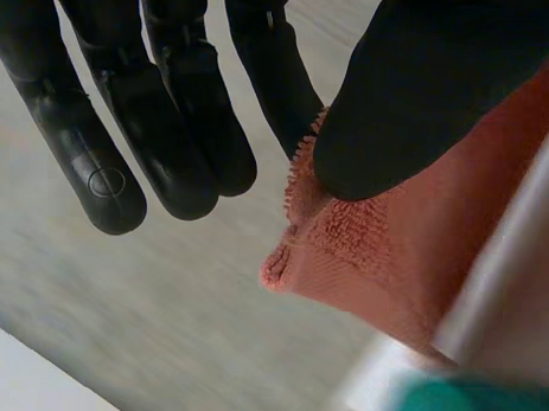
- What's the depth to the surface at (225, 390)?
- 60.7 centimeters
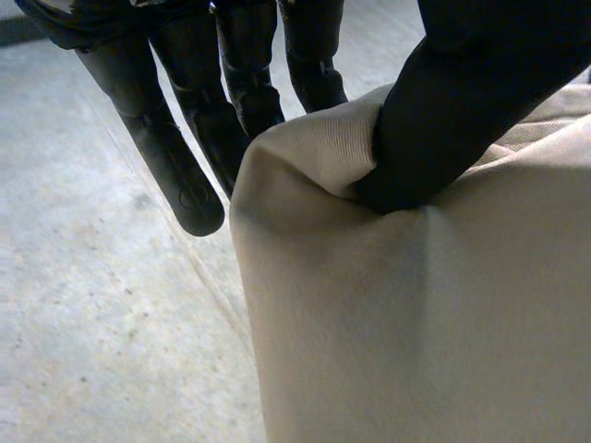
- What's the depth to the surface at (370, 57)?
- 116.2 centimeters
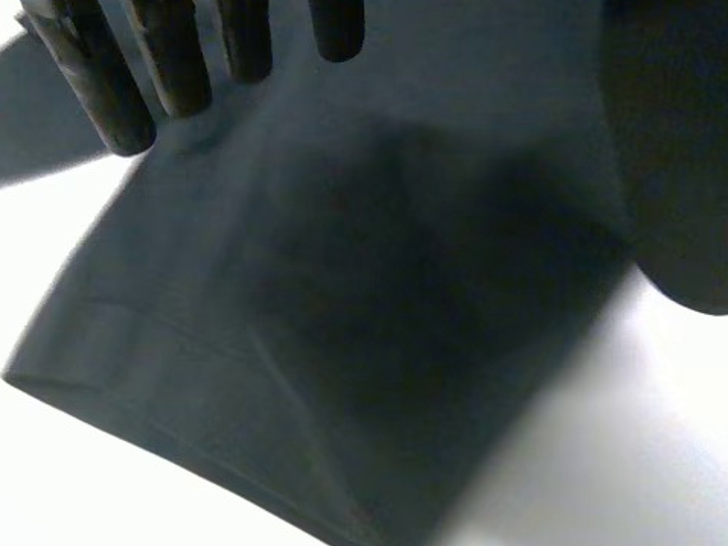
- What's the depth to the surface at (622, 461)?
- 18.9 centimeters
